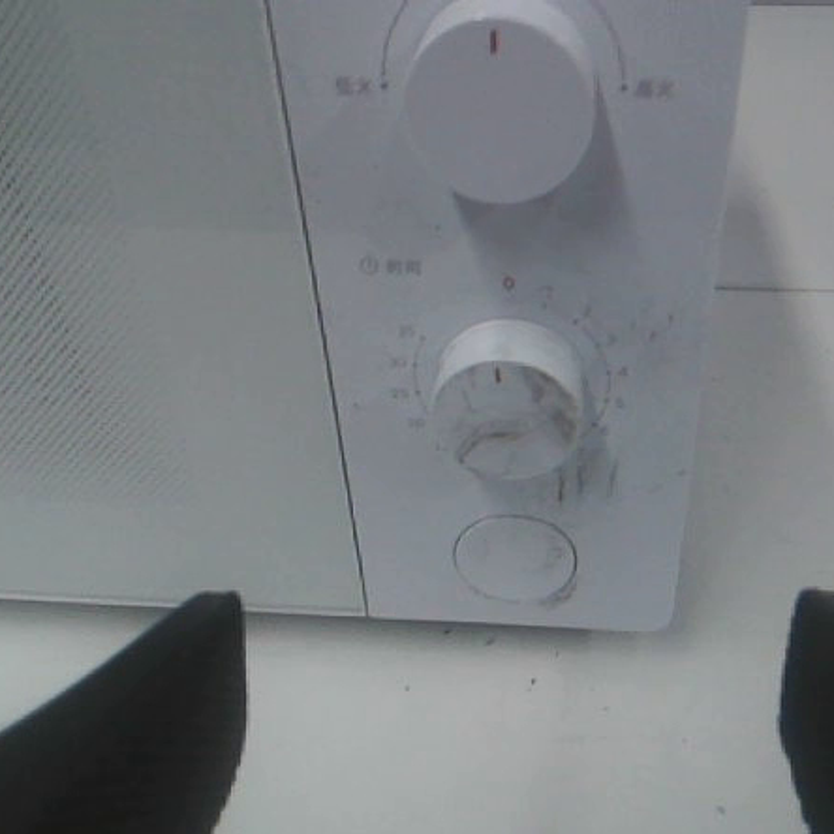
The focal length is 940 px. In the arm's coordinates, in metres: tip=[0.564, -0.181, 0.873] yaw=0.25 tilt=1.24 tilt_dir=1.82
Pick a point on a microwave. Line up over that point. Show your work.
Microwave: at (665, 282)
Where the gripper would land: below the image
Error right in the image ≈ 0.035 m
Error up in the image ≈ 0.113 m
Image right, in the arm's axes = (cos(yaw), sin(yaw)) = (cos(0.25), sin(0.25)) = (0.969, 0.247)
Image up, in the arm's axes = (-sin(yaw), cos(yaw)) = (-0.247, 0.969)
Move = error right · image right + error up · image up = 0.035 · (0.969, 0.247) + 0.113 · (-0.247, 0.969) = (0.006, 0.118) m
Goal = tip + move = (0.564, -0.181) + (0.006, 0.118) = (0.570, -0.063) m
Length of the move = √(0.006² + 0.118²) = 0.118 m
Lined up before the move (within 0.02 m)? 0.118 ≥ 0.02, so no
